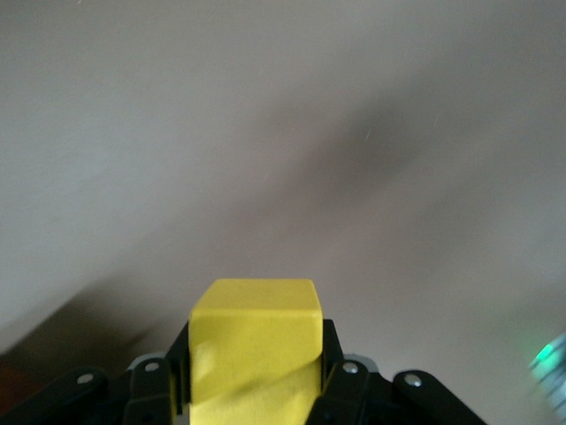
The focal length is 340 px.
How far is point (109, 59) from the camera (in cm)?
35.5
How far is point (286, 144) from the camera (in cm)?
40.5
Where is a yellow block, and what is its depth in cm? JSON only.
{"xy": [254, 328], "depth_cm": 12.7}
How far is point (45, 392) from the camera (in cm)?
10.2
